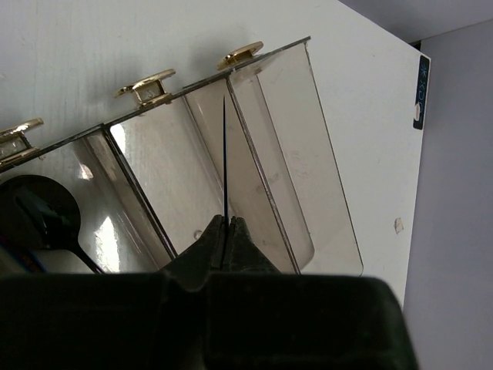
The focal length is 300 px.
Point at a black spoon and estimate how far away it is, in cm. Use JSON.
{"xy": [40, 213], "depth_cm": 16.3}
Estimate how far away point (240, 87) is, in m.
0.264
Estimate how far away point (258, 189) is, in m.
0.223
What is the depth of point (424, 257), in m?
0.491
